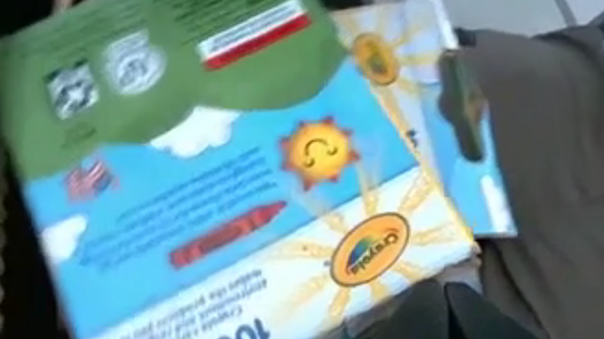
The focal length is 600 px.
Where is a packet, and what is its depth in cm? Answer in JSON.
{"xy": [243, 212], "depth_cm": 11.5}
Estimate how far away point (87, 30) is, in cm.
13.3
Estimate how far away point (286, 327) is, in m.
0.107
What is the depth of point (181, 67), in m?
0.128
